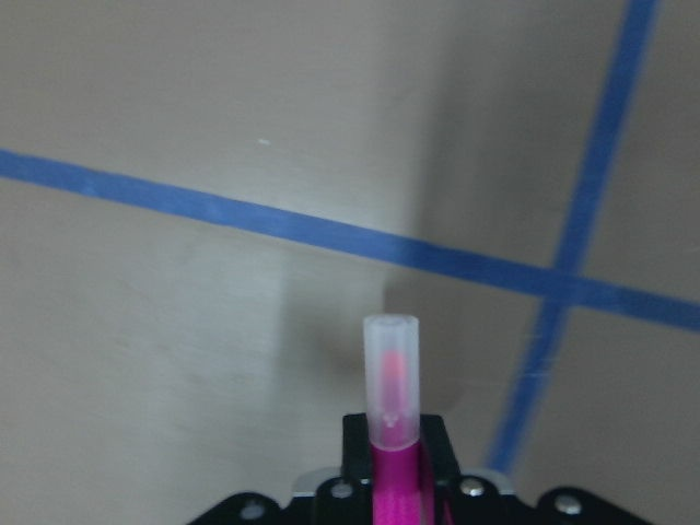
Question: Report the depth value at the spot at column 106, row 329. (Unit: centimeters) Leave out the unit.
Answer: 18.6

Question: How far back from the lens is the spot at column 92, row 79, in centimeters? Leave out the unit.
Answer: 17.3

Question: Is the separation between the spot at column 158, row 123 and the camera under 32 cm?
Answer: Yes.

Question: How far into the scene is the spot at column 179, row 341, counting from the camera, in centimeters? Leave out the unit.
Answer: 18.5

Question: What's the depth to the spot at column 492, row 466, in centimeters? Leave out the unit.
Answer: 18.6

